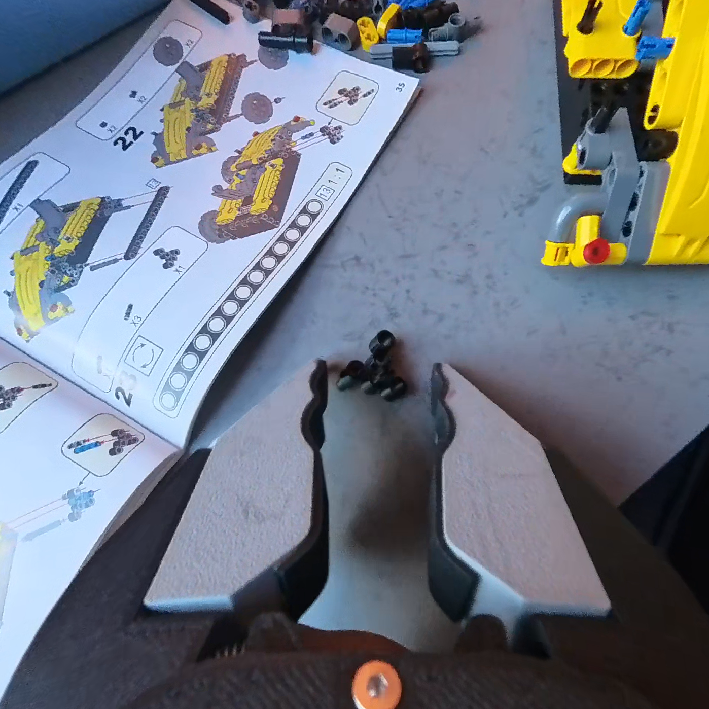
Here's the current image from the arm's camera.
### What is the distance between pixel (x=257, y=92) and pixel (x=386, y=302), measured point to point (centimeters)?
around 11.4 cm

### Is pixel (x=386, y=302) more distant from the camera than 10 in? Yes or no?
no

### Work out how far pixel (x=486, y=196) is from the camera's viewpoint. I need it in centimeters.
around 17.6 cm

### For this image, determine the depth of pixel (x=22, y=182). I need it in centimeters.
around 18.3 cm

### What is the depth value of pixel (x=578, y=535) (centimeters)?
around 6.7 cm

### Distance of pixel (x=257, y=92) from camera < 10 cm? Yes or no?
no

